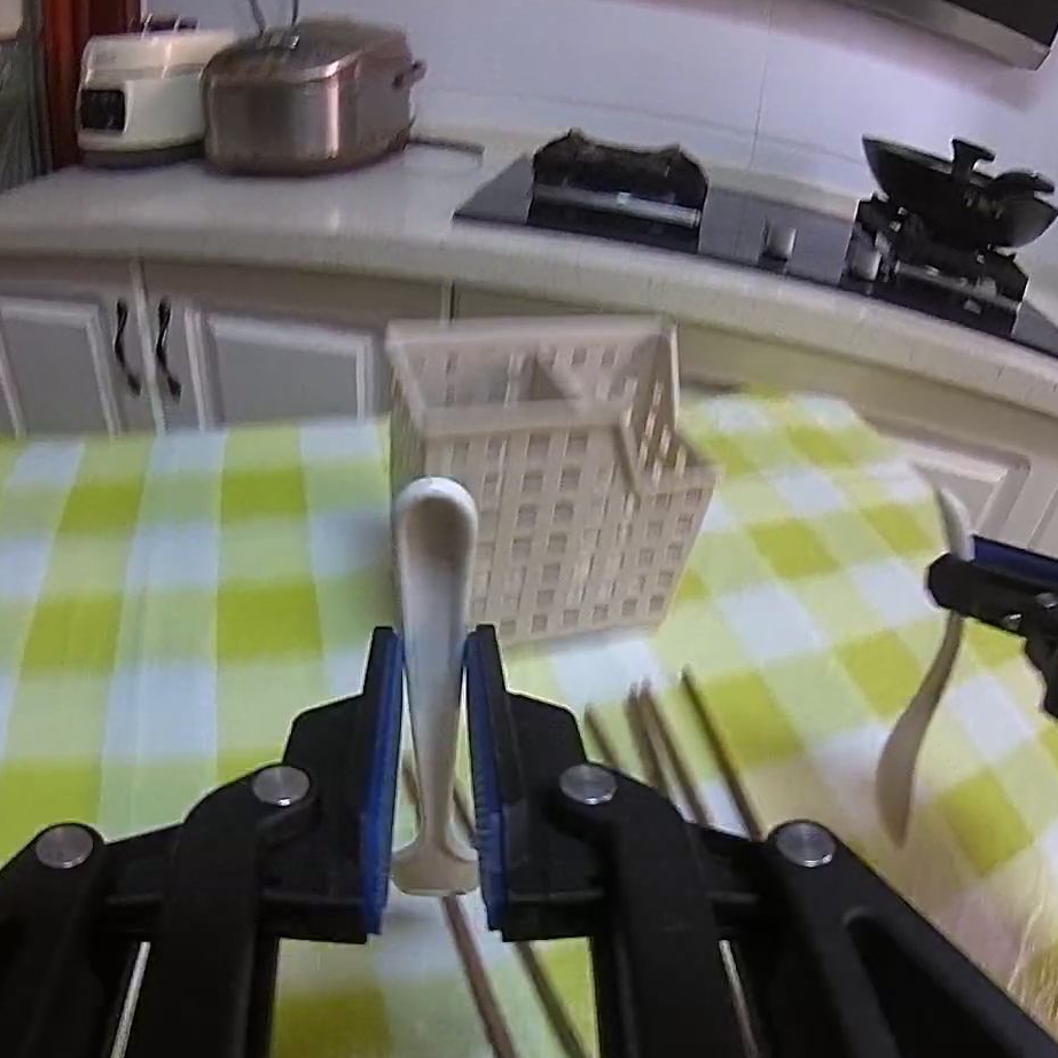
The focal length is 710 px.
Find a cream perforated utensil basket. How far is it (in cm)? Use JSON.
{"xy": [549, 418], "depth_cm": 27.2}
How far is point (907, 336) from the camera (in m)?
0.548
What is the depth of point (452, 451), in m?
0.273
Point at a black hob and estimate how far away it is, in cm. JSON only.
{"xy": [868, 258], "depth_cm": 62.3}
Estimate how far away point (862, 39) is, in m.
0.827
